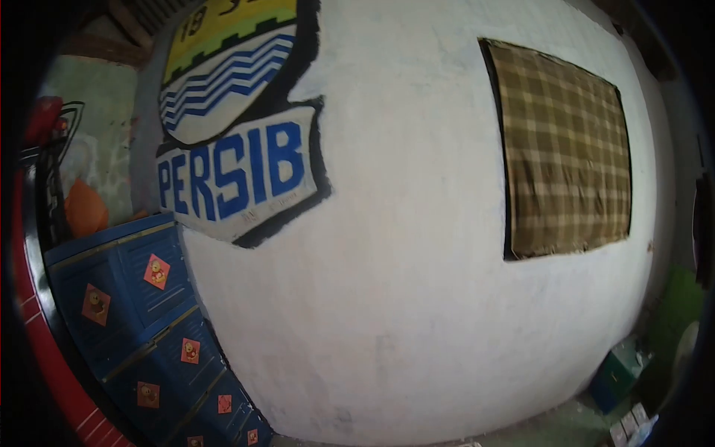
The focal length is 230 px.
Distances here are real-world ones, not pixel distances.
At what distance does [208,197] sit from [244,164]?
8.96 inches

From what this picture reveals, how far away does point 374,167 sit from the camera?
0.661 meters

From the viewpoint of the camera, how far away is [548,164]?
0.578 m

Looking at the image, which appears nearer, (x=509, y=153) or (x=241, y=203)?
(x=509, y=153)

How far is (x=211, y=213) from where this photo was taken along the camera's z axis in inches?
30.29

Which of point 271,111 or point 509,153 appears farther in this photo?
point 271,111

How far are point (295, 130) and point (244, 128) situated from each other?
206mm

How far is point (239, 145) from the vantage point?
0.693 metres

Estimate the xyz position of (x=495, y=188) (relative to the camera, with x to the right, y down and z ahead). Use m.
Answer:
(0.419, -0.134, 0.624)

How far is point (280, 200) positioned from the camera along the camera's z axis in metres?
0.717

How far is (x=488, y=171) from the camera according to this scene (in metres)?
0.618

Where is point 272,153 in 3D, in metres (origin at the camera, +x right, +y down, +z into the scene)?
(-0.294, -0.254, 0.686)

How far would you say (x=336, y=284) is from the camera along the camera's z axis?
75.2 centimetres

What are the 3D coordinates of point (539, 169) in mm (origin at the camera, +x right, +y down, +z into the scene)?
(603, -209, 586)

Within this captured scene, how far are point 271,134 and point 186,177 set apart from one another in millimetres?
475

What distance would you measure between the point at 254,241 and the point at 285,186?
0.234 meters

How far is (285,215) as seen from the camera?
28.40 inches

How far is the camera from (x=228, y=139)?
2.294 ft

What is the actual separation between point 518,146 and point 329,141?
2.016 ft

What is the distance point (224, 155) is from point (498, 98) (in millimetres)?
975

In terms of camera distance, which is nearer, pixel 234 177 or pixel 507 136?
pixel 507 136
